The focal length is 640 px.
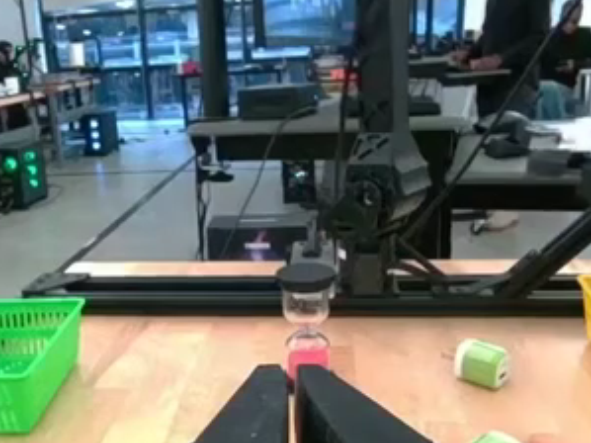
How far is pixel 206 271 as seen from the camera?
76.8cm

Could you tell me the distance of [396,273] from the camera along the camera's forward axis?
0.714 metres

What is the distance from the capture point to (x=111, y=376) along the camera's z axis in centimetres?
53.8

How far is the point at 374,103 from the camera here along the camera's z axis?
24.62 inches

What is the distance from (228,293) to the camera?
2.250 feet

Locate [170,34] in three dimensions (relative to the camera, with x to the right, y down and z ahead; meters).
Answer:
(-0.891, -1.316, 4.571)

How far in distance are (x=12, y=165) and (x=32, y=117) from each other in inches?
16.63

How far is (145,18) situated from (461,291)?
435.4 centimetres

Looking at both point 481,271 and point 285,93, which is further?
point 285,93

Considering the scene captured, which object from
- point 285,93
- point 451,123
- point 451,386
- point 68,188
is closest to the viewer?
point 451,386

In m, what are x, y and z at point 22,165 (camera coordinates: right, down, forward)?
(-1.838, -0.382, 4.177)

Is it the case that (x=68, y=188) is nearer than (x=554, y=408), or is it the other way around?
(x=554, y=408)

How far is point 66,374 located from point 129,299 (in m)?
0.152

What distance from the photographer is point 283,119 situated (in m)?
1.100

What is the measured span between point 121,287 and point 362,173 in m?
0.302

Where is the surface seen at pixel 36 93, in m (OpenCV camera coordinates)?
(-1.786, -0.880, 4.316)

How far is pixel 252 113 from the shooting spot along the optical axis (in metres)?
1.123

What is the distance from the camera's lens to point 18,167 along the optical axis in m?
4.150

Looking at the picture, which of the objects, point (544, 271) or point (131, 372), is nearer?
point (131, 372)

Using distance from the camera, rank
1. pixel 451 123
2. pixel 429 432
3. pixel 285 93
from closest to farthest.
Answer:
1. pixel 429 432
2. pixel 451 123
3. pixel 285 93

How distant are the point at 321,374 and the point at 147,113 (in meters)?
4.818

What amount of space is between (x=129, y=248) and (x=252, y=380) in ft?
10.336

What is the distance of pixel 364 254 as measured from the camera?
66.3 centimetres
